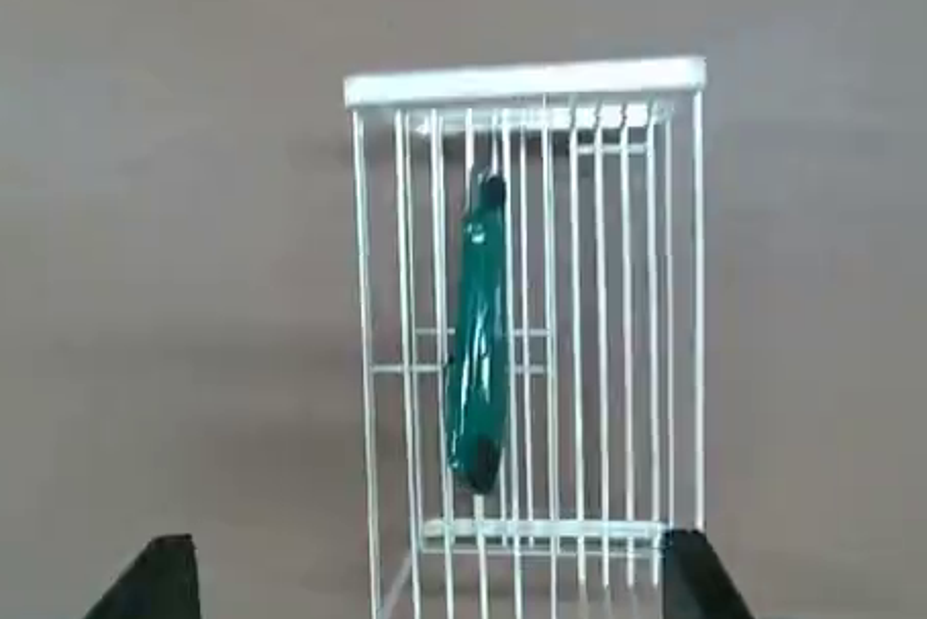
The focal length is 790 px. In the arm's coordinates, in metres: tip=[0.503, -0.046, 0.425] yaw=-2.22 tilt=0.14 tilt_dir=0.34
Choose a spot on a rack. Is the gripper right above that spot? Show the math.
Rack: at (680, 295)
Where the gripper would land: (538, 313)
Offset right in the image ≈ 0.100 m
Offset up in the image ≈ 0.013 m
Image right, in the arm's axes = (cos(yaw), sin(yaw)) = (cos(-2.22), sin(-2.22)) = (-0.605, -0.797)
Image up, in the arm's axes = (-sin(yaw), cos(yaw)) = (0.797, -0.605)
Move = offset right × image right + offset up × image up = 0.100 × (-0.605, -0.797) + 0.013 × (0.797, -0.605) = (-0.050, -0.088) m
New position = tip + move = (0.503, -0.046) + (-0.050, -0.088) = (0.453, -0.134) m
Distance to move = √((-0.050)² + (-0.088)²) = 0.101 m
Lined up (within 0.02 m)? 0.101 ≥ 0.02, so no
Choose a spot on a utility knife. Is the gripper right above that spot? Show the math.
Utility knife: at (480, 336)
Where the gripper would land: (538, 313)
Offset right in the image ≈ -0.026 m
Offset up in the image ≈ 0.001 m
Image right, in the arm's axes = (cos(yaw), sin(yaw)) = (cos(-2.22), sin(-2.22)) = (-0.605, -0.797)
Image up, in the arm's axes = (-sin(yaw), cos(yaw)) = (0.797, -0.605)
Move = offset right × image right + offset up × image up = -0.026 × (-0.605, -0.797) + 0.001 × (0.797, -0.605) = (0.017, 0.020) m
New position = tip + move = (0.503, -0.046) + (0.017, 0.020) = (0.520, -0.026) m
Distance to move = √(0.017² + 0.020²) = 0.026 m
Lined up (within 0.02 m)? 0.026 ≥ 0.02, so no
